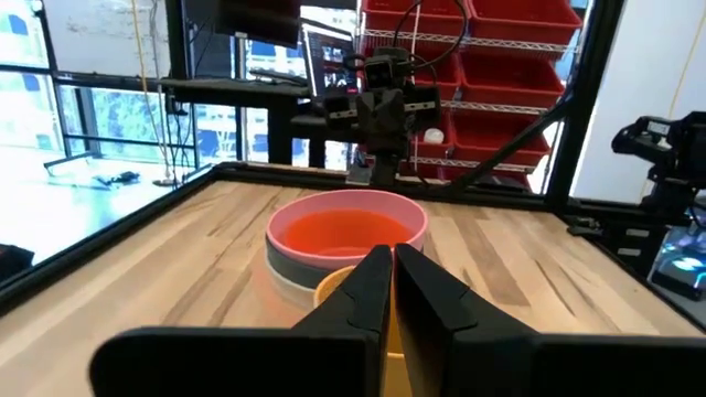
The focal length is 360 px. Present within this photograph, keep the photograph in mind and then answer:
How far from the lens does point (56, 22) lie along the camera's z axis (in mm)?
2978

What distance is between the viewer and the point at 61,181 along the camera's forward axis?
2.781 meters

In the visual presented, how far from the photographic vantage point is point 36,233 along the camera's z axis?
201.3cm

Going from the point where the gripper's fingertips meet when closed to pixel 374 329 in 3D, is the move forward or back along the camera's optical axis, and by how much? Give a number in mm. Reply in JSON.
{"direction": "back", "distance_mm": 51}

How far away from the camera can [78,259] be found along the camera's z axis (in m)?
0.428

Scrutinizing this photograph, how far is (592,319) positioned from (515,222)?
0.991ft

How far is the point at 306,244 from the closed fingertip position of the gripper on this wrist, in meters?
0.280

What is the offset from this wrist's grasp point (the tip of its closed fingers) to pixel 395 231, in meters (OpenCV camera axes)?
(0.032, 0.011, 0.268)

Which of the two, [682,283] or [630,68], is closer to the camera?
[682,283]

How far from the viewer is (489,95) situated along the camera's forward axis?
1923 mm

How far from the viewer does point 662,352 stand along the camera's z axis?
0.034 metres

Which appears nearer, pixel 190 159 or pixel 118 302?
pixel 118 302

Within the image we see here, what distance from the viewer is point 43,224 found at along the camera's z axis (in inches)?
83.18

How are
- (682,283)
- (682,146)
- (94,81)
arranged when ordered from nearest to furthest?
1. (682,146)
2. (682,283)
3. (94,81)

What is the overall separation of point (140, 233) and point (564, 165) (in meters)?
0.789

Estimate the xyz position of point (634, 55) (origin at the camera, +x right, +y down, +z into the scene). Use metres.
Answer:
(1.792, -0.943, 2.269)

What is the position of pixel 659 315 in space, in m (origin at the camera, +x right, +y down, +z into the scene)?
(0.372, 0.140, 0.434)

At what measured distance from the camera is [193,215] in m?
0.589

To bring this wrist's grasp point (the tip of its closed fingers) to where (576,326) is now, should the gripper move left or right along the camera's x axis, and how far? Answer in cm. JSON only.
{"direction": "right", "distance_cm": 23.5}

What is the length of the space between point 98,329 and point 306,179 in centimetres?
50.1

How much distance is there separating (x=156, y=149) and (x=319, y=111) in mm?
2790

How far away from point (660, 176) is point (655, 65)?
7.117 ft

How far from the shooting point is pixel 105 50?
10.001 ft

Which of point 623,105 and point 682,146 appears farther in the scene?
point 623,105

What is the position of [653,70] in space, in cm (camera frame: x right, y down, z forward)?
(191.2, -85.1, 226.9)

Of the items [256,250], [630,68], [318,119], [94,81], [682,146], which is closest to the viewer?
[256,250]

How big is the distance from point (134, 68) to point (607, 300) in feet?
12.204
